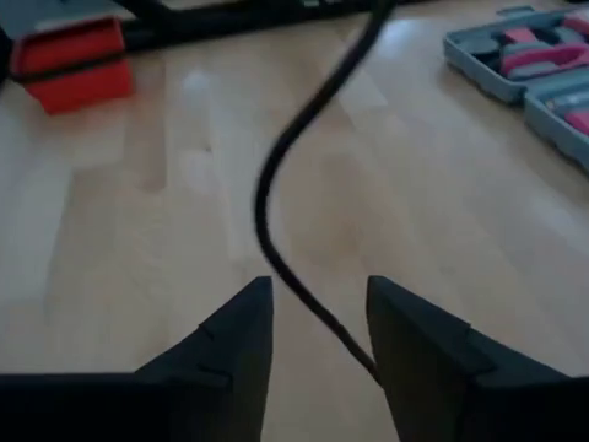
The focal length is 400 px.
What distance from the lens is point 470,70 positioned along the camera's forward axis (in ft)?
1.299

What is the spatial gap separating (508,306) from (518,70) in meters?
0.257

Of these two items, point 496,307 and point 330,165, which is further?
point 330,165

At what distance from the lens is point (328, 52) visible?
0.479 m

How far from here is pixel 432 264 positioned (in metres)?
0.259

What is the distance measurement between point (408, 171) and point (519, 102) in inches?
5.53

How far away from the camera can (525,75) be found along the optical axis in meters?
0.370

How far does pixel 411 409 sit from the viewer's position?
3.04 inches

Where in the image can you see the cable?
(286, 275)

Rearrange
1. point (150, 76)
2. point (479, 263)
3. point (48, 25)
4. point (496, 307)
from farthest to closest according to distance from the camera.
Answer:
point (48, 25), point (150, 76), point (479, 263), point (496, 307)

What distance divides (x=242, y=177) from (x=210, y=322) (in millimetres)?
264

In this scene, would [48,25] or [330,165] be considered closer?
[330,165]

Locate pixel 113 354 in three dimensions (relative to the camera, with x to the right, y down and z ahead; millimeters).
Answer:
(-107, 79, 230)

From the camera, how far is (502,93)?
36.5 cm

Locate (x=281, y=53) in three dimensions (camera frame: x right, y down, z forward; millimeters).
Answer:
(-16, -205, 487)

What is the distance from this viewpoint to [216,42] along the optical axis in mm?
525

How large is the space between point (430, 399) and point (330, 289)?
182 millimetres

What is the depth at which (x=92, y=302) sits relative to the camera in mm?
256
